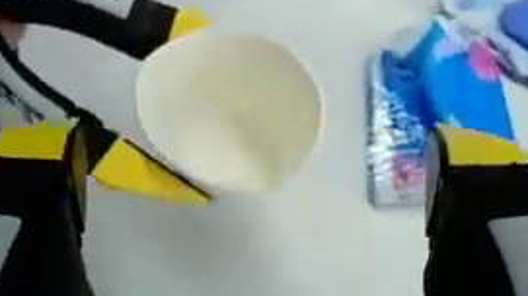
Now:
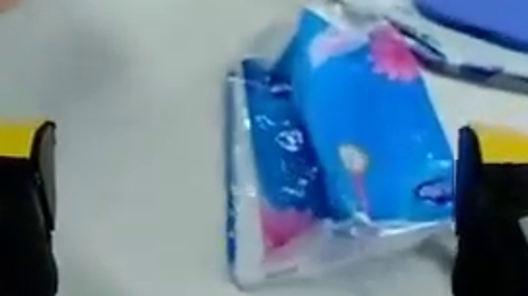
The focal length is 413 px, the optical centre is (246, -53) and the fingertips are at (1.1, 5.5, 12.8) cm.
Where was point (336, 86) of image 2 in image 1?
[448, 79]
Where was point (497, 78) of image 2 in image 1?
out of view
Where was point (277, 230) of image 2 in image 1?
[403, 171]
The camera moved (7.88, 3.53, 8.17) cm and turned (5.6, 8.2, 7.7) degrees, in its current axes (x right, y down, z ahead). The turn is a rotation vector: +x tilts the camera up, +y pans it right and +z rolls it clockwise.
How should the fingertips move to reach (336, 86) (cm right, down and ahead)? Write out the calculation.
In image 1: (448, 79)
Lens distortion: too large to triangulate
Estimated depth ~ 19.8 cm
Right of the camera ~ 4.6 cm
Down from the camera ~ 7.1 cm
Offset = (right, down, depth) - fingertips = (4.6, 7.1, 19.8) - (1.1, 5.5, 12.8) = (3.5, 1.6, 7.0) cm
Between the fingers? no
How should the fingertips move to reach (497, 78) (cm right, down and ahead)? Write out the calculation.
In image 1: out of view, so can't triangulate
Estimated depth ~ 19.0 cm
Right of the camera ~ 14.0 cm
Down from the camera ~ 7.3 cm
Offset = (right, down, depth) - fingertips = (14.0, 7.3, 19.0) - (1.1, 5.5, 12.8) = (12.9, 1.8, 6.2) cm
Between the fingers? no
